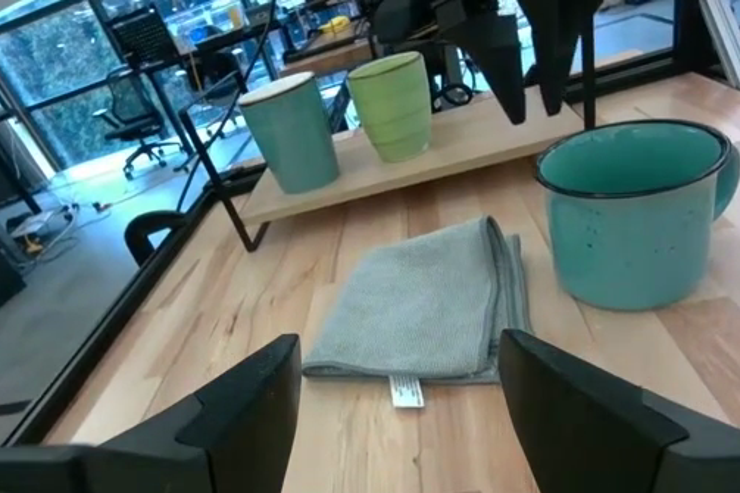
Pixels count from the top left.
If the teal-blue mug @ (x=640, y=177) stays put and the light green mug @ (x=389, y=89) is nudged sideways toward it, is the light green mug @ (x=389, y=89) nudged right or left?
Right
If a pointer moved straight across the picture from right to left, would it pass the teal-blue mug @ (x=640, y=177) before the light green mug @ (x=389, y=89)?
Yes
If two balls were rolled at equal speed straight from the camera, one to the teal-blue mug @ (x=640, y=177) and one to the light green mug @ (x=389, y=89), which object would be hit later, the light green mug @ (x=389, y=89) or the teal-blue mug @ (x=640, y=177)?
The light green mug
